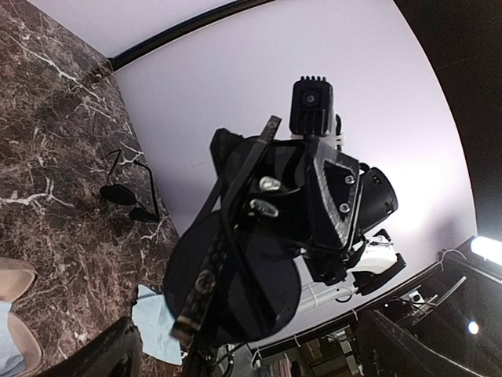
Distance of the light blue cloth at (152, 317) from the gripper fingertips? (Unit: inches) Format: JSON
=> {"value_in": 13.7}
